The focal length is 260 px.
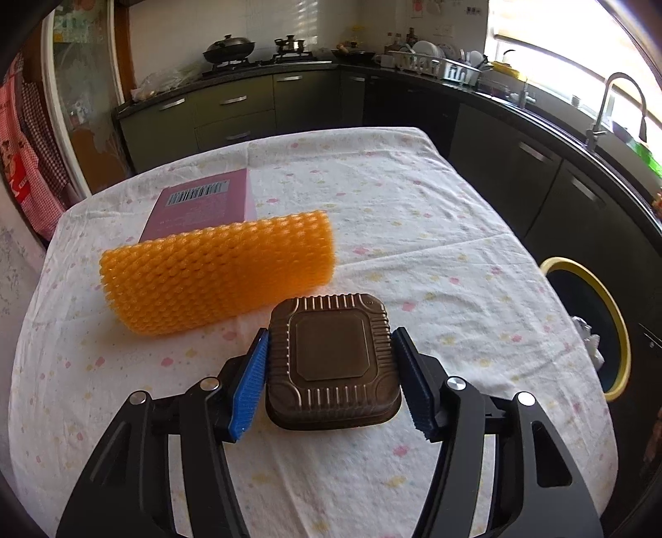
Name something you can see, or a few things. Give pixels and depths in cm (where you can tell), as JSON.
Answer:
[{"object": "orange foam net sleeve", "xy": [219, 271]}, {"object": "brown ribbed plastic container", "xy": [331, 358], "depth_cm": 10.3}, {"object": "purple box", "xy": [199, 205], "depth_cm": 15.0}, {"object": "floral tablecloth", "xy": [414, 215], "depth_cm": 23.2}]

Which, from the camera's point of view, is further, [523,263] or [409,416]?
[523,263]

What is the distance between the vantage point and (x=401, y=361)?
0.325 feet

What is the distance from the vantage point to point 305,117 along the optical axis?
1288 mm

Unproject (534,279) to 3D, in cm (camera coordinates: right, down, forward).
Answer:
(19.4, 0.6, 18.3)

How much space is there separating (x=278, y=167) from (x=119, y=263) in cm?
23.3

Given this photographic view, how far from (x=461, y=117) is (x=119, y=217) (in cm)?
94.0

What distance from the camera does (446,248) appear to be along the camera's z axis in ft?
0.67

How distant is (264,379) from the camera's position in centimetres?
10.2

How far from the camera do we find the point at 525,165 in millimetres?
517

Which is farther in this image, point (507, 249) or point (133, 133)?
point (133, 133)

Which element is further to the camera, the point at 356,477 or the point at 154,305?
the point at 154,305

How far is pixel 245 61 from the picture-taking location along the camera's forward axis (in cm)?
105.8

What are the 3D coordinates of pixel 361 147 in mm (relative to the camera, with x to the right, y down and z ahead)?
(45, -175, 322)

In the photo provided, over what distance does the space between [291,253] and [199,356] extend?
0.292ft

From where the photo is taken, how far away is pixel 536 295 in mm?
171

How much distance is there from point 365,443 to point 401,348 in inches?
2.33

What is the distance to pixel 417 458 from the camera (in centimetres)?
10.3
